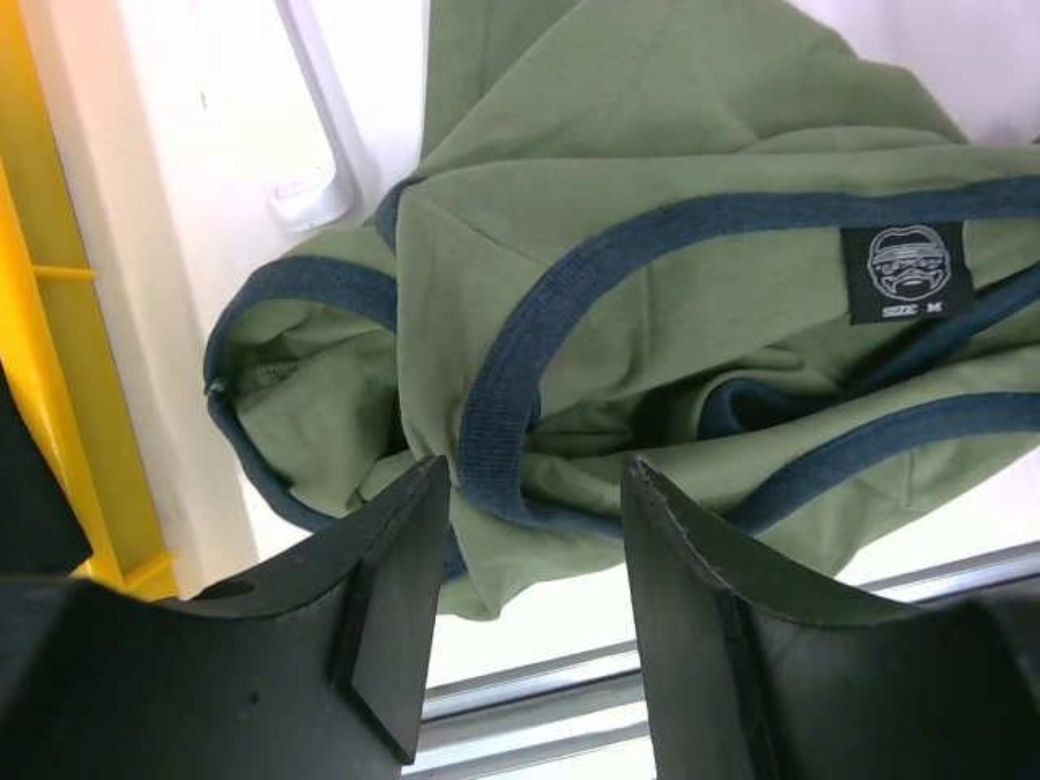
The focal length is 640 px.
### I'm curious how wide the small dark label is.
approx. 1.5 inches

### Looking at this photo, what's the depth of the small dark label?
approx. 8.2 inches

